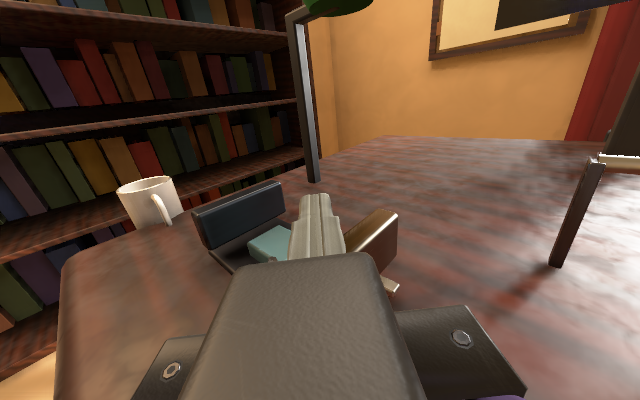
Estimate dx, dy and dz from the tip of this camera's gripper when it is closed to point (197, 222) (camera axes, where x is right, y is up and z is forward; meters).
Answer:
(-0.147, -0.024, 0.107)

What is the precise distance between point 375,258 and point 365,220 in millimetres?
36

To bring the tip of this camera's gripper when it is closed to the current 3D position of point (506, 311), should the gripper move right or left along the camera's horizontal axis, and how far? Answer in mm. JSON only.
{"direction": "right", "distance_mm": 166}

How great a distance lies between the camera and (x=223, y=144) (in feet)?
5.740

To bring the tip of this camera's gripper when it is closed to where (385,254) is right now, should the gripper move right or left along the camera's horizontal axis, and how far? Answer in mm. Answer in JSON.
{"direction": "right", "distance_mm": 67}

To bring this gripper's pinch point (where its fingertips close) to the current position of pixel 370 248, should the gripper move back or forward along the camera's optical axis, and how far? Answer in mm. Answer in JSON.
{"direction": "forward", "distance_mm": 25}

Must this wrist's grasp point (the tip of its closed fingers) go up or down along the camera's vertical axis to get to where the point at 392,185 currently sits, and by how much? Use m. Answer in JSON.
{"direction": "up", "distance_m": 0.034}

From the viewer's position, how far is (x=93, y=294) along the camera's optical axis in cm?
27.5

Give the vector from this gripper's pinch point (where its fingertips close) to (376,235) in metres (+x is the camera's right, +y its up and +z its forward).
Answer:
(0.053, -0.028, 0.030)

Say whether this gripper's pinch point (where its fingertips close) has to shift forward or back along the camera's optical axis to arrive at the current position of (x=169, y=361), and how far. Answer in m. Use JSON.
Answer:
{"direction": "back", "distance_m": 0.114}

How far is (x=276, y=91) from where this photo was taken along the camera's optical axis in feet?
7.211

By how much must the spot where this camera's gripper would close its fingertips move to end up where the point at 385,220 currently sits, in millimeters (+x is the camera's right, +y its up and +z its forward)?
(65, -16, 45)

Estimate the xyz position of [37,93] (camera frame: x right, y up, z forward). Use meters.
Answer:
(-1.385, 0.522, 1.107)

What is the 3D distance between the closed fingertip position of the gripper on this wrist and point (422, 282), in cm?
15.4

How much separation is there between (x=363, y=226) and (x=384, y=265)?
0.050 metres

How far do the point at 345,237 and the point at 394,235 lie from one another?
2.41 inches

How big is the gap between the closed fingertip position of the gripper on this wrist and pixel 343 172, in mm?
432

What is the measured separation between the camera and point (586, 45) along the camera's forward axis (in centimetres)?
149.5

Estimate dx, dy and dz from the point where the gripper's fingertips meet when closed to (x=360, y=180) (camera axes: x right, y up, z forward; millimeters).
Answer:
(97, 48, 355)

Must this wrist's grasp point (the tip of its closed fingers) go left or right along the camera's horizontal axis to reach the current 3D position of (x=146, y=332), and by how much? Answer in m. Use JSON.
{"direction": "left", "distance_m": 0.165}
